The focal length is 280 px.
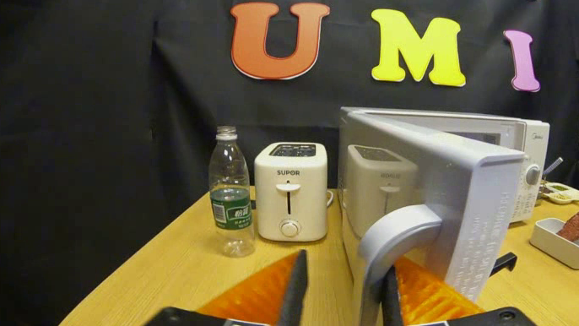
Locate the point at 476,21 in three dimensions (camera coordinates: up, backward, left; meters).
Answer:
(0.587, -0.673, -0.652)

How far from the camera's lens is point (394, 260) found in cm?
11.2

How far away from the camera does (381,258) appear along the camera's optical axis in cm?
11.1

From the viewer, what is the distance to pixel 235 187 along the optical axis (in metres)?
0.371

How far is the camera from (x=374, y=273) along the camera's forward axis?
113mm

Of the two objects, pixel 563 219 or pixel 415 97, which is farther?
pixel 415 97

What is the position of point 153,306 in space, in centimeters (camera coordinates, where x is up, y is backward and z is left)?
(-19.5, -25.2, 17.6)

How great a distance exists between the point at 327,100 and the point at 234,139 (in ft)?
1.569

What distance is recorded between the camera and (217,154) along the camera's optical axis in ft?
1.208

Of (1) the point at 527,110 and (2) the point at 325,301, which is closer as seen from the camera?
(2) the point at 325,301

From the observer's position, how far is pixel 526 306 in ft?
0.598

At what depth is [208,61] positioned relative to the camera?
730 millimetres

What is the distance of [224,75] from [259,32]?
0.596 ft

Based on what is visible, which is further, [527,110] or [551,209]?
[527,110]

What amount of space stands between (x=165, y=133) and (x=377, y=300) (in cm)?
79.2

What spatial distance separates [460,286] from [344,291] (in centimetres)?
23.8

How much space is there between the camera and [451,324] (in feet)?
0.198

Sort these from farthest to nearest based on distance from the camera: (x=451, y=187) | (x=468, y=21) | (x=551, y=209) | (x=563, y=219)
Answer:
(x=468, y=21), (x=551, y=209), (x=563, y=219), (x=451, y=187)

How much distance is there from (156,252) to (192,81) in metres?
0.557

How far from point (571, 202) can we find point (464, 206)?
0.762 metres

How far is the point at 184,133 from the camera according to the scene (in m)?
0.778

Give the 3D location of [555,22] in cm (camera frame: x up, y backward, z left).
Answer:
(71.7, -58.4, -115.4)

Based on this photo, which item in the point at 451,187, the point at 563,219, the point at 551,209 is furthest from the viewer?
the point at 551,209
